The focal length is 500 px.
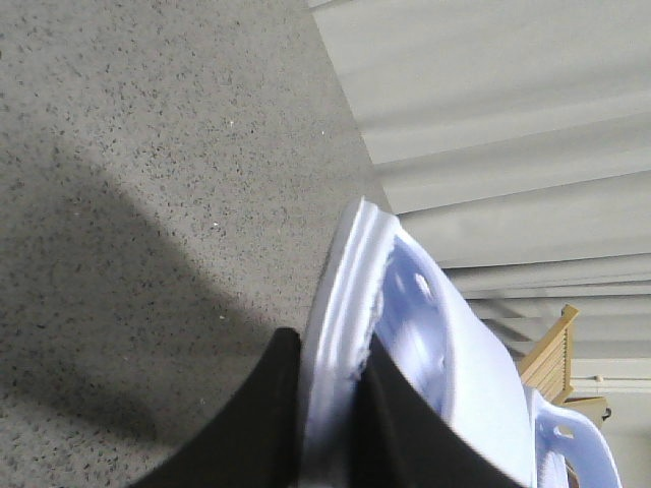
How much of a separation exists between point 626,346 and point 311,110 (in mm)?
1011

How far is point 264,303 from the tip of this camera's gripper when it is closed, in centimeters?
27.7

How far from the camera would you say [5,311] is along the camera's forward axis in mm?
195

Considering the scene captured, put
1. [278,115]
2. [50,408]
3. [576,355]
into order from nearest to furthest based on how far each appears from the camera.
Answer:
[50,408] → [278,115] → [576,355]

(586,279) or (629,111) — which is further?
(586,279)

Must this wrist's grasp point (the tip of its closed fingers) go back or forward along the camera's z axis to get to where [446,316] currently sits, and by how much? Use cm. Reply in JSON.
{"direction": "forward", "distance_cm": 2.8}

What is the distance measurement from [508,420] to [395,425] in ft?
0.277

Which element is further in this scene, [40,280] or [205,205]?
[205,205]

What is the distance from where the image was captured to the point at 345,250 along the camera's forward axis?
0.358 ft

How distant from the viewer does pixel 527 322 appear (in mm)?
1136

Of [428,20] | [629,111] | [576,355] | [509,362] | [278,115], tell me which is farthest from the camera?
[576,355]

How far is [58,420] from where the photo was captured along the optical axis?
8.32 inches

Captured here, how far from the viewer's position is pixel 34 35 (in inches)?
8.55

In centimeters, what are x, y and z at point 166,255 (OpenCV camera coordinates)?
(-9.0, 1.8, 28.4)

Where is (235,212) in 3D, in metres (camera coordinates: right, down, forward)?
(-0.065, -0.008, 0.359)

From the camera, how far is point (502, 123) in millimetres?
638

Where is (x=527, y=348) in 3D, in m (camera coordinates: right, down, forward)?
(0.487, 0.301, 1.222)

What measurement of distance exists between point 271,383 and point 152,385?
0.204 meters

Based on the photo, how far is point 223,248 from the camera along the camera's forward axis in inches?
13.36

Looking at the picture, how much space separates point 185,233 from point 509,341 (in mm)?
1083

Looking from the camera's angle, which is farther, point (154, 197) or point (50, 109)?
point (154, 197)

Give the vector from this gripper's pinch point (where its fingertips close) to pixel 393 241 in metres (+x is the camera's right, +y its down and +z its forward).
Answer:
(0.016, -0.029, 0.001)

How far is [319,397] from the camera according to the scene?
0.092 meters

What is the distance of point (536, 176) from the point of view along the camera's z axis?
717mm

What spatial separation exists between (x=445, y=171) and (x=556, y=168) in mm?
151

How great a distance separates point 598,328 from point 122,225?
1117 mm

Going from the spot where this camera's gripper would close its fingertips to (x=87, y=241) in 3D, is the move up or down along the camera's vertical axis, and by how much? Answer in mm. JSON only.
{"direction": "up", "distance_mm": 25}
